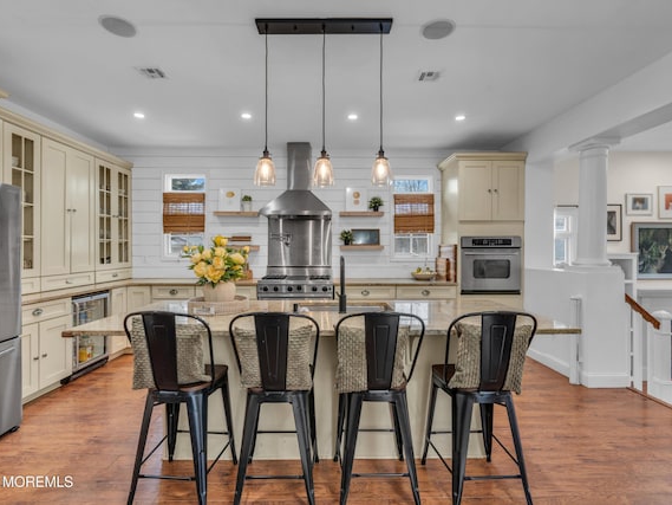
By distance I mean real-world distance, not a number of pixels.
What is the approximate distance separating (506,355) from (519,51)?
82.3 inches

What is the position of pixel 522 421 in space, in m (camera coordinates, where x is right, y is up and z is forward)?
(1.39, -1.25, 3.14)

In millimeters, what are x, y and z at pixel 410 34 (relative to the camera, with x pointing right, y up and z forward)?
(469, 1371, 2655)

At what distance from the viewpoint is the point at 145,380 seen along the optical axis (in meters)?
2.03

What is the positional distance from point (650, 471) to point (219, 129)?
15.3ft

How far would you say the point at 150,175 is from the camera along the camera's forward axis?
5.58 m

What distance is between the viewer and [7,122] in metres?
3.35

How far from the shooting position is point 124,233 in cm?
539

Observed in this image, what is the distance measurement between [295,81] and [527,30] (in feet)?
5.51

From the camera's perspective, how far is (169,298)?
502cm

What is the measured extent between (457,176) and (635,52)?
7.46ft

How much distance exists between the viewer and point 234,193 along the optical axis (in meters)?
5.55

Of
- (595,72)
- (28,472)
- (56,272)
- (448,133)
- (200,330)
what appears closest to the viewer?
(200,330)

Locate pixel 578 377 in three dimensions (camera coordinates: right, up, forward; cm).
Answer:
(229, -118, 399)

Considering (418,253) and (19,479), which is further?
(418,253)

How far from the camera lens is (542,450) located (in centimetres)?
268

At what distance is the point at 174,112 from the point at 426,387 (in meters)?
3.47

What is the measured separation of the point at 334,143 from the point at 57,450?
410 cm

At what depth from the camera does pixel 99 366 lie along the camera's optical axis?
15.0 feet

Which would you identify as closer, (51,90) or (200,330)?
(200,330)

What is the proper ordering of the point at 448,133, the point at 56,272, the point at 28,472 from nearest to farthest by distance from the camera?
the point at 28,472 → the point at 56,272 → the point at 448,133

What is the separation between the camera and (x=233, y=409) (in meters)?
2.52

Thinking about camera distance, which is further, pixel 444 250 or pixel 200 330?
pixel 444 250
